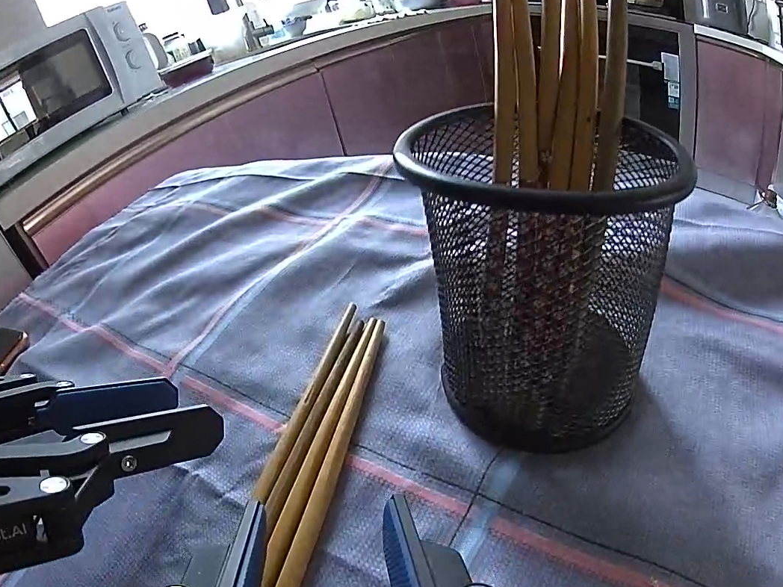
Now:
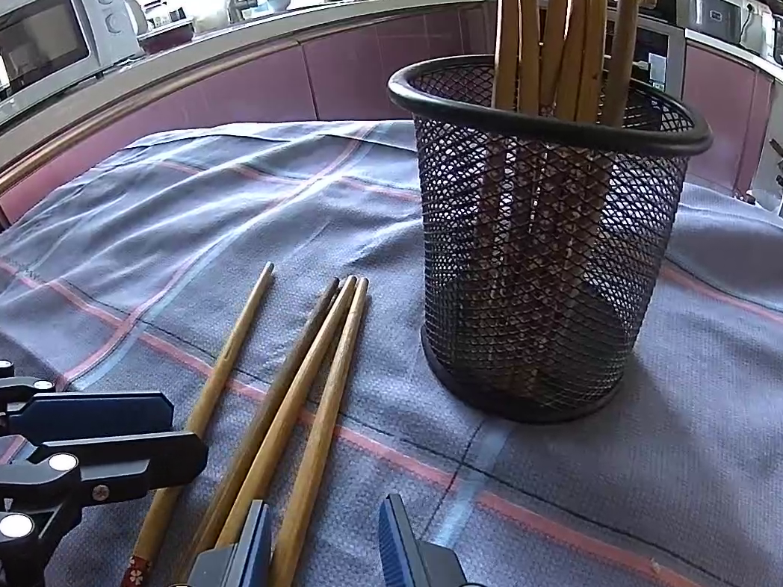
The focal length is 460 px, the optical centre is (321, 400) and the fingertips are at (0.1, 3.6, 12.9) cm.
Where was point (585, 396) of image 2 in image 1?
[592, 426]
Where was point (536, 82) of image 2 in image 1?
[534, 128]
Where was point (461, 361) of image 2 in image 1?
[476, 399]
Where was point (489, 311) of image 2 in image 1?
[499, 353]
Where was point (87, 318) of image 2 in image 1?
[130, 362]
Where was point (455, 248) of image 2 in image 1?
[466, 292]
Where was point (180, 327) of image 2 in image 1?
[219, 371]
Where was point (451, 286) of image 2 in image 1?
[465, 327]
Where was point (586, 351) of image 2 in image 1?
[592, 384]
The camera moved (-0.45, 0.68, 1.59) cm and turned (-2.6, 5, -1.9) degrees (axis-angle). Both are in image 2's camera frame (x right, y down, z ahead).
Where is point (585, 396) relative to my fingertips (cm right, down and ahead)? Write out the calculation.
Match in image 1: (592, 426)
Lens distortion: too large to triangulate
Depth by eye ~ 12.9 cm
Right of the camera ~ 8.4 cm
Down from the camera ~ -0.1 cm
Offset = (right, down, depth) - fingertips = (8.4, -0.1, 12.9) - (0.1, 3.6, 12.9) = (8.3, -3.7, 0.0) cm
Is that point where the fingertips would close? no
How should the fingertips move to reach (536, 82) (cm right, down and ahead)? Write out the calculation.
Match in image 1: (534, 128)
Lens distortion: too large to triangulate
Depth by eye ~ 11.0 cm
Right of the camera ~ 6.9 cm
Down from the camera ~ -10.3 cm
Offset = (right, down, depth) - fingertips = (6.9, -10.3, 11.0) - (0.1, 3.6, 12.9) = (6.8, -13.9, -1.9) cm
Is that point where the fingertips would close? no
